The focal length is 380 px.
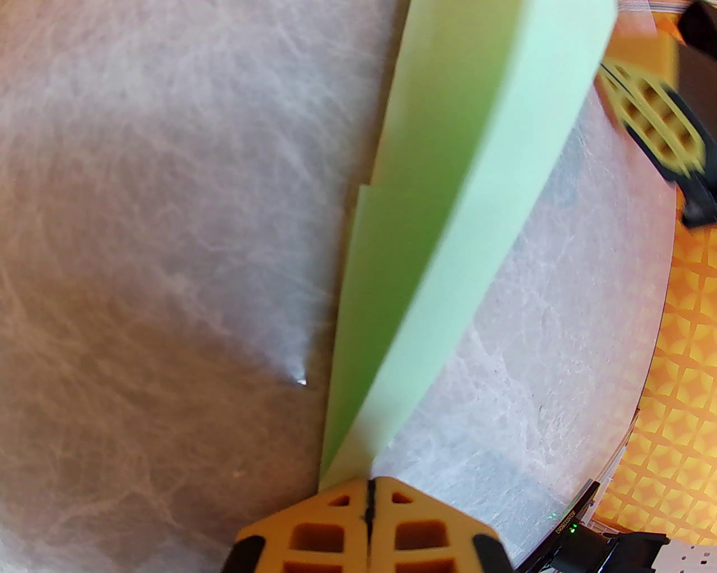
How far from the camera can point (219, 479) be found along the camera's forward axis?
66mm

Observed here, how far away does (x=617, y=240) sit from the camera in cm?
16.9

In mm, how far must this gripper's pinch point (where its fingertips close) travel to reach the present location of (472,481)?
67

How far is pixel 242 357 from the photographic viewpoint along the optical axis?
0.06 meters

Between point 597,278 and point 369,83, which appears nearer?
point 369,83

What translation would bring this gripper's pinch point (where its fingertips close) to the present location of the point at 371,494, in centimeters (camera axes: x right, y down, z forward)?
(0.9, -0.1, -1.3)

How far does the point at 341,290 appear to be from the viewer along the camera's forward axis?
0.238 feet

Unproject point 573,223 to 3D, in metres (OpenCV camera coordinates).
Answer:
(0.085, -0.030, 0.127)

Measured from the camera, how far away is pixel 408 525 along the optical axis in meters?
0.07

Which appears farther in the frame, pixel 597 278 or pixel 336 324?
pixel 597 278

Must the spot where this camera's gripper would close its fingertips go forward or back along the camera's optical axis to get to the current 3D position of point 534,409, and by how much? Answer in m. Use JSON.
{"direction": "forward", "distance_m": 0.052}

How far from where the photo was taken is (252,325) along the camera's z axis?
0.06m

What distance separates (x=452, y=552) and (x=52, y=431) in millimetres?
75

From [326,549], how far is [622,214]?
0.21 m

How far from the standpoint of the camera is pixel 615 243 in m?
0.17

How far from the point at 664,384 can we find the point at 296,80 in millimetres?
665

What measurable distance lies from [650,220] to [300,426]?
0.999ft

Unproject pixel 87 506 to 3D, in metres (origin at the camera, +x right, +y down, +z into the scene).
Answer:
(-0.053, 0.041, 0.049)

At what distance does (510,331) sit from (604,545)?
374 millimetres

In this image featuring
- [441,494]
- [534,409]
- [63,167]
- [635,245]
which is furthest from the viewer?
[635,245]

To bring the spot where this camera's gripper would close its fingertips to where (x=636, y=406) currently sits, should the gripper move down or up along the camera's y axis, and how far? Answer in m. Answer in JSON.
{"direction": "down", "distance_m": 0.112}

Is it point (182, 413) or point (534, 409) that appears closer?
point (182, 413)

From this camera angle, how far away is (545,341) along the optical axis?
13.3cm

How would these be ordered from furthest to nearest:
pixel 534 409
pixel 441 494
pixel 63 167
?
pixel 534 409, pixel 441 494, pixel 63 167

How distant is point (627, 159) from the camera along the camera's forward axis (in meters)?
0.16

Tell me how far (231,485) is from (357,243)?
0.06m

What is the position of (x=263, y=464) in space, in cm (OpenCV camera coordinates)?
(-1.9, 3.4, 7.2)
